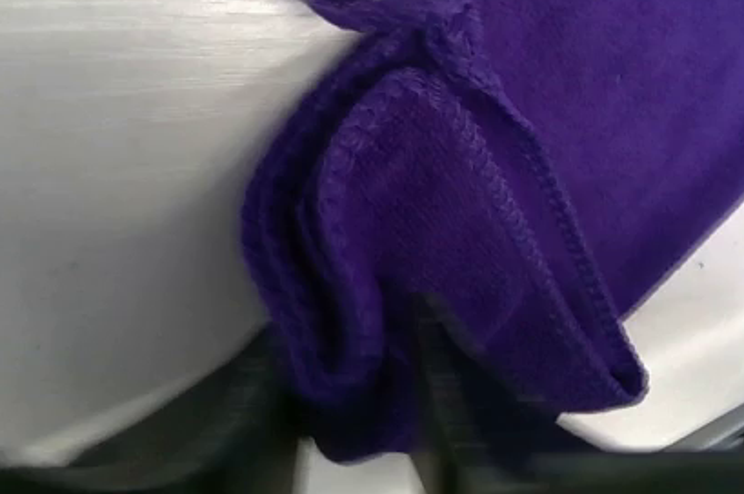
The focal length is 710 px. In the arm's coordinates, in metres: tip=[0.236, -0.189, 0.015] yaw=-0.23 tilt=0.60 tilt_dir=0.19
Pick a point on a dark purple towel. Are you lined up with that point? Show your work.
Dark purple towel: at (548, 113)
Where the gripper would land if lowered vertically: (352, 287)
Offset right in the picture ~ 0.050 m
Offset up in the picture ~ 0.029 m
Picture right, in the arm's axes = (cos(yaw), sin(yaw)) = (cos(-0.23), sin(-0.23)) = (0.974, -0.228)
Picture up, in the arm's axes = (-sin(yaw), cos(yaw)) = (0.228, 0.974)
Move = offset right * picture right + offset up * picture up = 0.050 * (0.974, -0.228) + 0.029 * (0.228, 0.974) = (0.055, 0.017) m
Goal = tip + move = (0.236, -0.189) + (0.055, 0.017) = (0.291, -0.172) m
Distance to move = sqrt(0.055**2 + 0.017**2) = 0.058 m
Lined up (within 0.02 m)? 0.058 >= 0.02, so no
